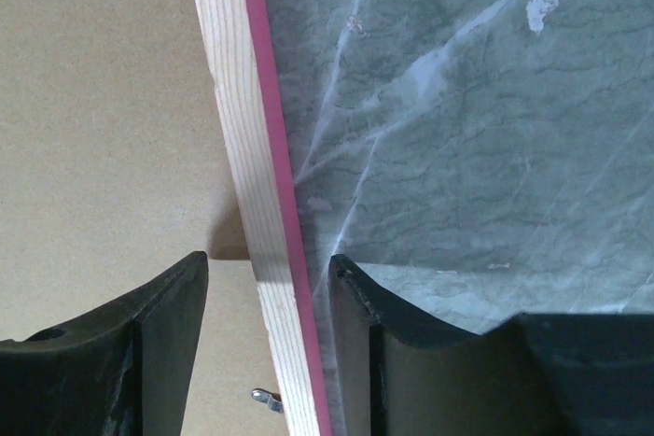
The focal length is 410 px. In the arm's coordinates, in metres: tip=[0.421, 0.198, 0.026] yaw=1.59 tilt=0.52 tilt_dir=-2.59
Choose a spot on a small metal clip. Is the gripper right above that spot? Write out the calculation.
Small metal clip: pixel (266, 398)
Where the gripper would land: (267, 260)
Gap right in the picture ~ -0.005 m
Gap up in the picture ~ -0.080 m
Picture right, in the arm's axes = (cos(yaw), sin(yaw)) = (cos(1.59), sin(1.59)) = (-0.019, 1.000)
Picture up, in the arm's axes = (-sin(yaw), cos(yaw)) = (-1.000, -0.019)
Move = gap right * picture right + gap up * picture up = -0.005 * (-0.019, 1.000) + (-0.080) * (-1.000, -0.019) = (0.080, -0.003) m
Goal = tip + move = (0.421, 0.198) + (0.080, -0.003) = (0.501, 0.195) m
Distance to move = sqrt(0.080**2 + (-0.003)**2) = 0.080 m
Lined up (within 0.02 m)? 0.080 >= 0.02, so no
